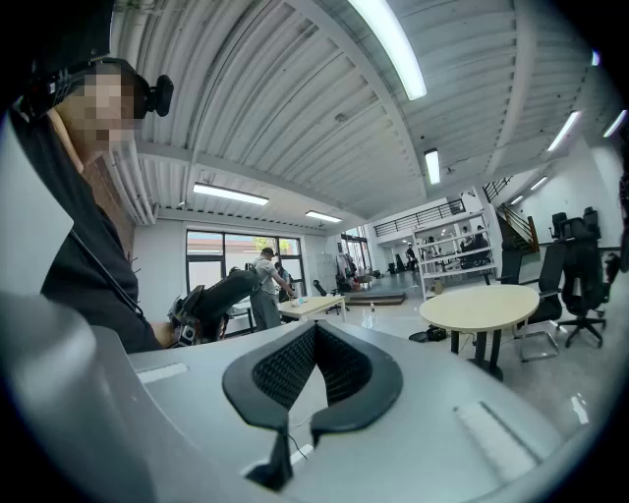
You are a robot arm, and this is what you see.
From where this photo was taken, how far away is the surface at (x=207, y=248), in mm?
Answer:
~3246 mm.
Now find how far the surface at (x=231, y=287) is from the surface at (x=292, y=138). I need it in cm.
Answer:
~201.8 cm.
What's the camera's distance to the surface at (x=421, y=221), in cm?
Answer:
~823.5 cm.
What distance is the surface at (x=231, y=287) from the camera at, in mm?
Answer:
~288 mm.
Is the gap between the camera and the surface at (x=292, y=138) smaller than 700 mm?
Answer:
No.
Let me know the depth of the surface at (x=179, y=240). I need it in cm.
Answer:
~264.5 cm.
